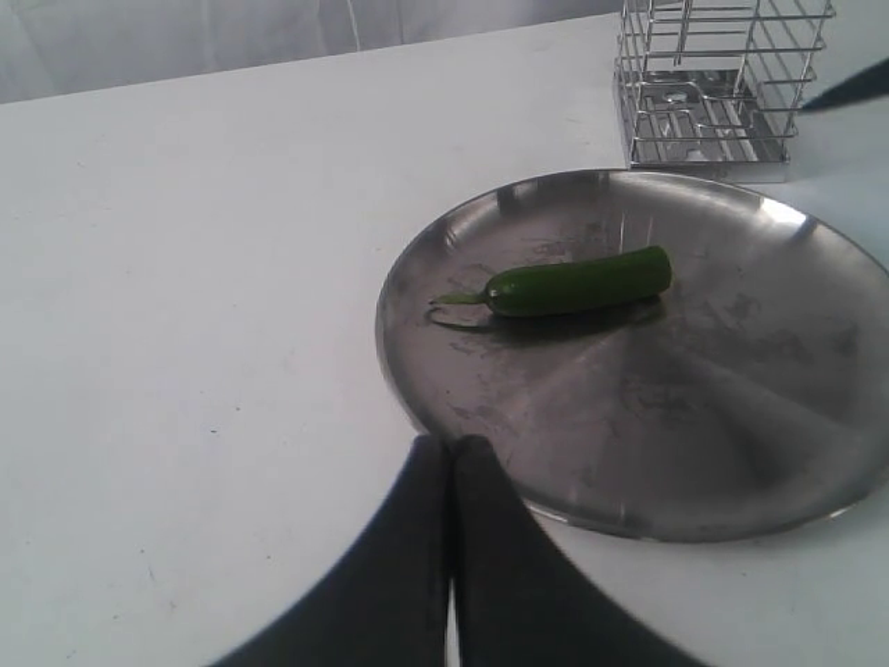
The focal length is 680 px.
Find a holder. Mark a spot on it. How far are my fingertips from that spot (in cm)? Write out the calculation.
Where the fingertips would meet: at (452, 485), depth ~ 12.0 cm
Holder: at (716, 82), depth ~ 56.7 cm
Forward = object depth - fingertip depth = 56.7 - 12.0 = 44.7 cm
Right of the fingertips ~ 22.3 cm
Down from the fingertips ~ -21.3 cm
Straight-line distance = sqrt(forward**2 + right**2 + down**2) = sqrt(44.7**2 + 22.3**2 + (-21.3)**2) = 54.3 cm
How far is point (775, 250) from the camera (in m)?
0.386
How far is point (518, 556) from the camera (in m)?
0.079
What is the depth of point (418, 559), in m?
0.078
